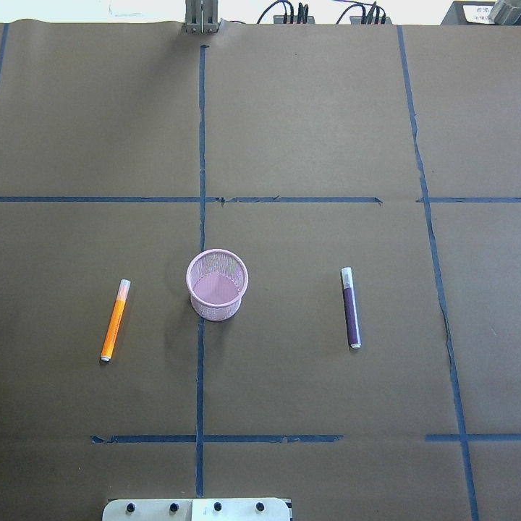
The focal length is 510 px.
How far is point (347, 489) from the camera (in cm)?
73.4
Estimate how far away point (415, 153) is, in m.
0.94
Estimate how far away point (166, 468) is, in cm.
74.0
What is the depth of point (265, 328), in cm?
81.8
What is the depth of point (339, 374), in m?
0.79
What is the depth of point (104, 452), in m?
0.75
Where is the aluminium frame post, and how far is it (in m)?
(202, 16), 0.989 m
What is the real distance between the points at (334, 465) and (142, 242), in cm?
46.6
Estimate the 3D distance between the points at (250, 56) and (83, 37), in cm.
34.1
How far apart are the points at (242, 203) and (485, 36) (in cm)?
63.0
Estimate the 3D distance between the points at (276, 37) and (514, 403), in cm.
79.7
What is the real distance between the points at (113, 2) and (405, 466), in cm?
113.9
